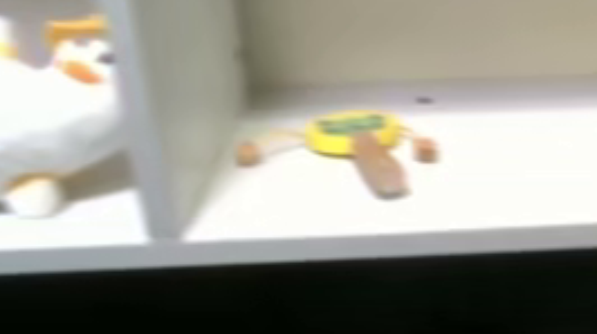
**Question:** Which one is more distant from the lens: the surface at 521,86 or the surface at 432,160?
**Answer:** the surface at 521,86

**Question:** Where along the depth axis is the surface at 454,50, counting from the camera?
**Answer:** 479 mm

**Question:** How far does the camera sit from the surface at 5,314?
**Answer:** 443 mm

**Question:** What's the camera depth reading for the surface at 236,48?
**Answer:** 460 mm

**Question:** The surface at 521,86 and the surface at 454,50: distance?
**Answer:** 50 mm

